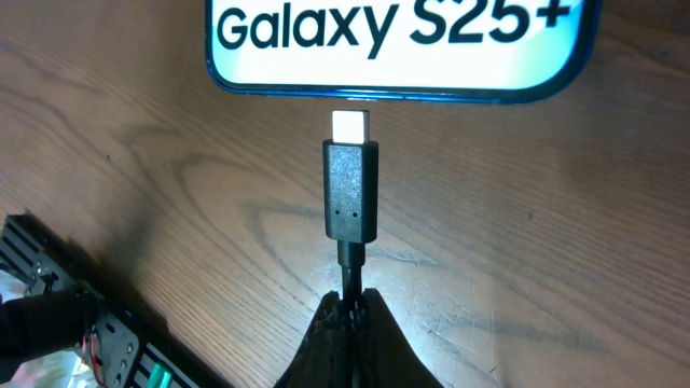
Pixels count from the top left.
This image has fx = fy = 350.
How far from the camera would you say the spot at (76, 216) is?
44.8 centimeters

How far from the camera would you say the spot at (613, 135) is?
23.2 centimeters

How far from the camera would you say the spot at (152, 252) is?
38.9 centimeters

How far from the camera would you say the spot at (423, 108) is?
28.3 centimeters

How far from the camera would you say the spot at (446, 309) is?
26.5 centimeters

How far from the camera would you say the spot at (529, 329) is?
24.2 centimeters

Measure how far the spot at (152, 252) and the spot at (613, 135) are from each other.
43.7 centimeters

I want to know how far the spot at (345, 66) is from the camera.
7.8 centimeters

